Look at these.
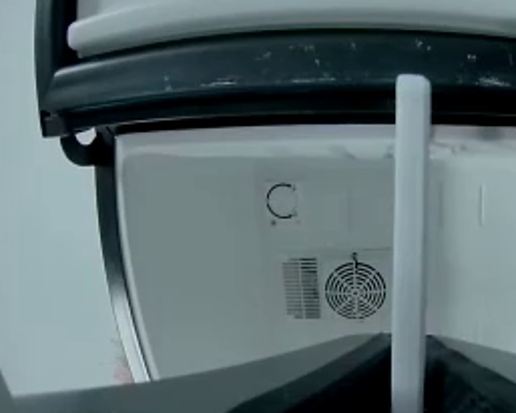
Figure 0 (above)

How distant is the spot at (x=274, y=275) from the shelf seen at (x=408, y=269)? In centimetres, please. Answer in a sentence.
My estimate is 37.9 centimetres.
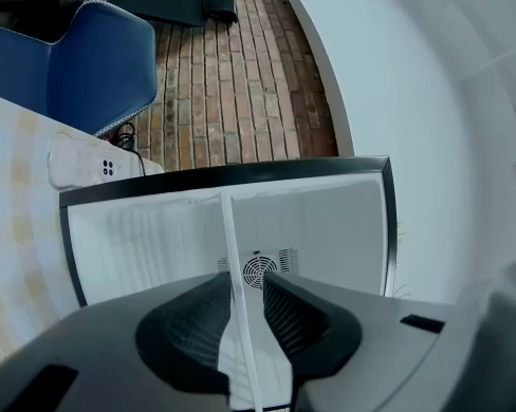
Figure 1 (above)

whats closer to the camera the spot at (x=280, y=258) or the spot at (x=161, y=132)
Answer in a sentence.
That's the spot at (x=280, y=258).
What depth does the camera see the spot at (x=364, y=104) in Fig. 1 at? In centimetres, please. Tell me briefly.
Roughly 49.8 centimetres.
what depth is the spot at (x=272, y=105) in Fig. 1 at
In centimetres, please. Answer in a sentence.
The camera is 59.8 centimetres from the spot at (x=272, y=105) in Fig. 1.
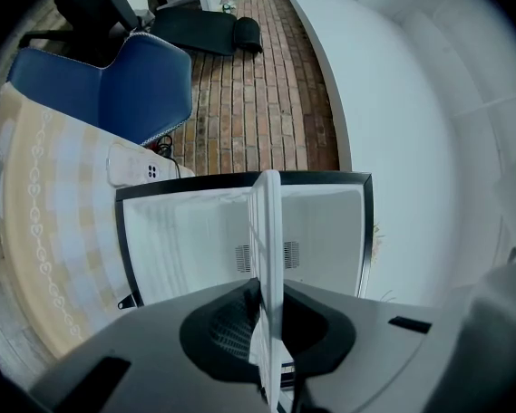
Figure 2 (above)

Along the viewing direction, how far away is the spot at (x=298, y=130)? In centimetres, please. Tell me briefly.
Close to 63.2 centimetres.
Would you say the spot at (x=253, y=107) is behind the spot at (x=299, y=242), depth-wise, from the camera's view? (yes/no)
Yes
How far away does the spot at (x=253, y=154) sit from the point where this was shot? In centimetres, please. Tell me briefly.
63.1 centimetres, roughly.
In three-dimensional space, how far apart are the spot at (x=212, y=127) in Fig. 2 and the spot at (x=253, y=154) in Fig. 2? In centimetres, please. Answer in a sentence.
It's about 25.3 centimetres.
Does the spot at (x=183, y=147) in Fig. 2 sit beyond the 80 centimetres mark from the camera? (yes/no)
No
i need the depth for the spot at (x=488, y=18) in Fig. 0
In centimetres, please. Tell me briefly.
8.9 centimetres.
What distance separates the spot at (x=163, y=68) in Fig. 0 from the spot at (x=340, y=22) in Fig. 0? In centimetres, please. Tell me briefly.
Around 8.6 centimetres.
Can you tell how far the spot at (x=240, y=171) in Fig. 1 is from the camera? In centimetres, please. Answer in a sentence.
I'd say 16.5 centimetres.
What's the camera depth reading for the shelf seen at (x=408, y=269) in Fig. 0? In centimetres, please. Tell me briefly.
Roughly 7.8 centimetres from the viewpoint.
